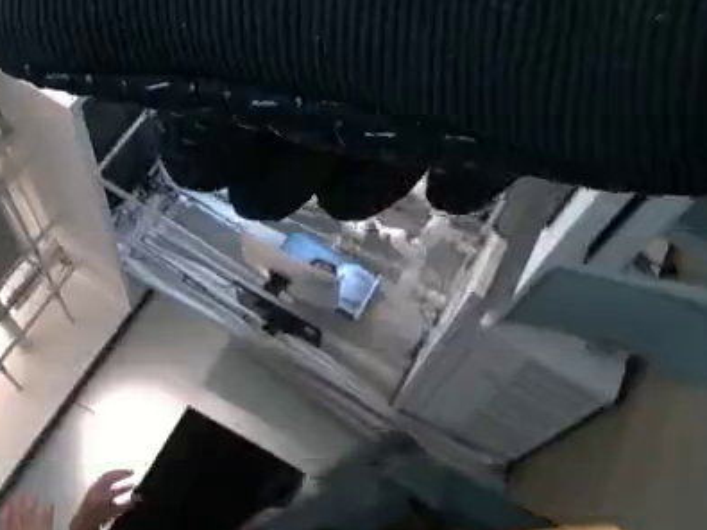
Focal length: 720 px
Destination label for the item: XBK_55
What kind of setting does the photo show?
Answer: The photo shows a cluttered indoor space with a pale floor, seen at a tilted angle.
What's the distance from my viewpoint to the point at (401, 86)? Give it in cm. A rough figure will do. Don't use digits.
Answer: Nine centimetres
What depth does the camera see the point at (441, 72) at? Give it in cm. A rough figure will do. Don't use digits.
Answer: Nine centimetres
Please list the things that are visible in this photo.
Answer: Visible are a dark ribbed form with rounded ends, a metal-framed structure, a light blue item, a dark rectangular object, pale panels and parts of human hands.
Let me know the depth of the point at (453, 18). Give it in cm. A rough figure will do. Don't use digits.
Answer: Eight centimetres
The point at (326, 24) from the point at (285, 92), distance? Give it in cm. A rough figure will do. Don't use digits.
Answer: One centimetre
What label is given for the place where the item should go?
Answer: The item should go to the place labelled XBK_55.
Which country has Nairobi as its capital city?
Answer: Kenya
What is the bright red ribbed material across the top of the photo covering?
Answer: The ribbed material across the top is black rather than red, and it blocks the upper part of the view.
